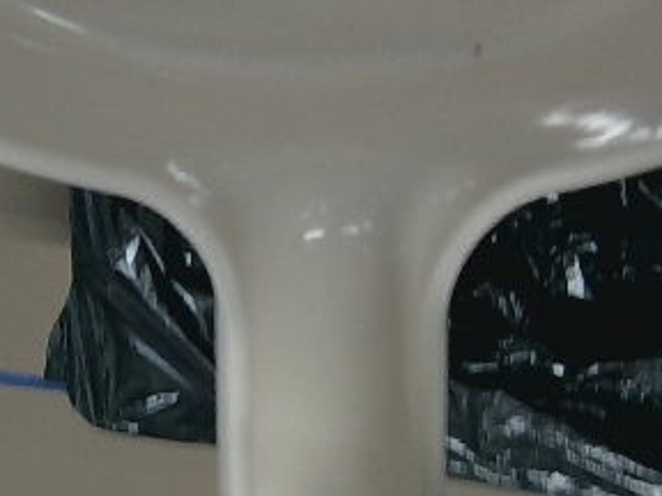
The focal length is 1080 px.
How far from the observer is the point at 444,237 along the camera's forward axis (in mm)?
148

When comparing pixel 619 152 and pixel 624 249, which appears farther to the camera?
pixel 624 249

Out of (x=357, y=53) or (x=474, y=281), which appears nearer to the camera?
(x=357, y=53)

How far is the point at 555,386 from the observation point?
37.5cm

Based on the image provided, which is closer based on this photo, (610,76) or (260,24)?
(610,76)

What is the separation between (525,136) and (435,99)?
21 millimetres

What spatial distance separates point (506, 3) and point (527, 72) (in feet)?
0.060

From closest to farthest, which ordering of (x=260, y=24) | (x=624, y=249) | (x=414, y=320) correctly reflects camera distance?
(x=414, y=320) → (x=260, y=24) → (x=624, y=249)

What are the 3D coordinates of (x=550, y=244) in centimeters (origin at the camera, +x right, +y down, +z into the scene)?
(7.3, -0.1, 36.4)

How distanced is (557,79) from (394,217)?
4.9 cm

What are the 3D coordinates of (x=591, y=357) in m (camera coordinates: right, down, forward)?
(0.088, 0.037, 0.372)

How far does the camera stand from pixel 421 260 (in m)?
0.147

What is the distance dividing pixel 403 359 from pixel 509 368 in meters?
0.239

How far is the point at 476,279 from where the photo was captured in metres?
0.368

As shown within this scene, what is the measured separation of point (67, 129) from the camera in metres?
0.157

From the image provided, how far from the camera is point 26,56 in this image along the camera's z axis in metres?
0.183

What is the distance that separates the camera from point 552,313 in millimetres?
371

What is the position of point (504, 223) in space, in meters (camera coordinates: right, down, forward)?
(0.057, -0.008, 0.361)

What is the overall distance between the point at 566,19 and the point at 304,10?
4.6 centimetres

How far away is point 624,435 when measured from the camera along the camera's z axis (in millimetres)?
377

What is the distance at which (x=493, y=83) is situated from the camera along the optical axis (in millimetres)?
182

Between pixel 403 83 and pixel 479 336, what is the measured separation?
0.657 feet

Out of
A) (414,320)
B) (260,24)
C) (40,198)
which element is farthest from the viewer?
(40,198)
